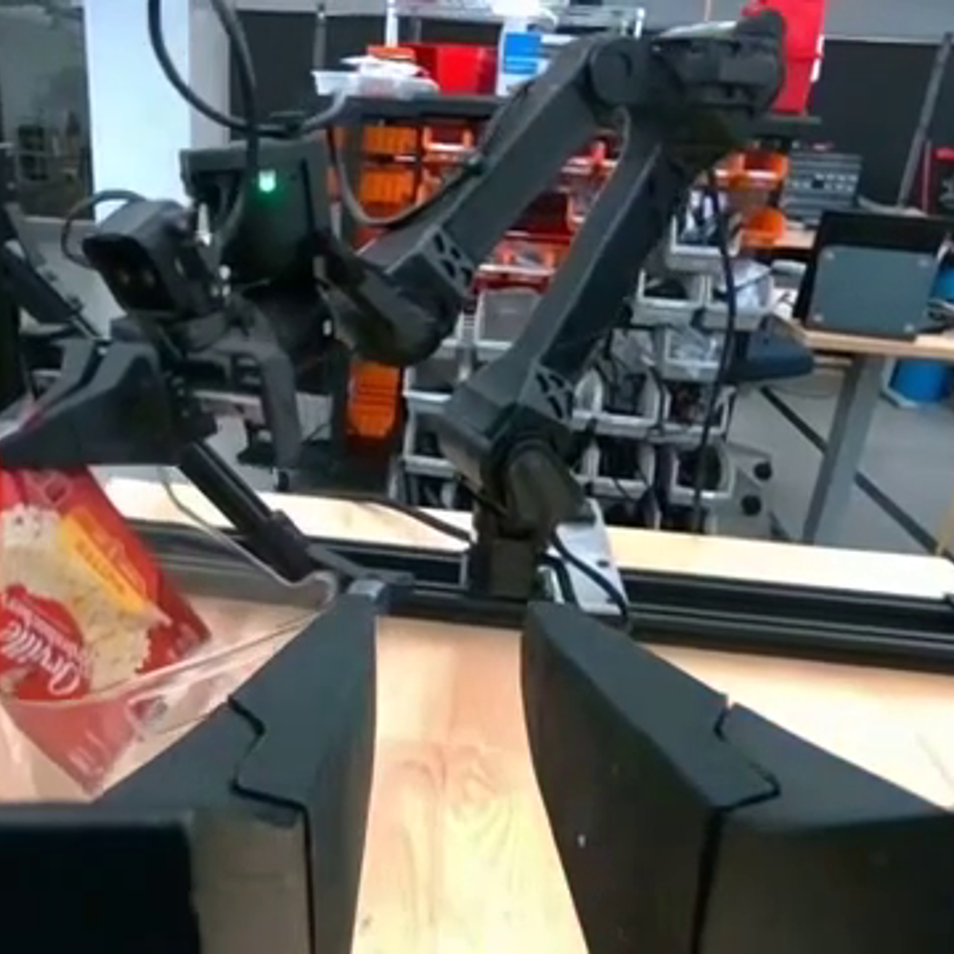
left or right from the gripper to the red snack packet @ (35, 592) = left
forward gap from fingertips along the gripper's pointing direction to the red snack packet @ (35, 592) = 21.9 cm
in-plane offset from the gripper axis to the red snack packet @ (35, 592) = left: 14.7 cm, down: 11.2 cm
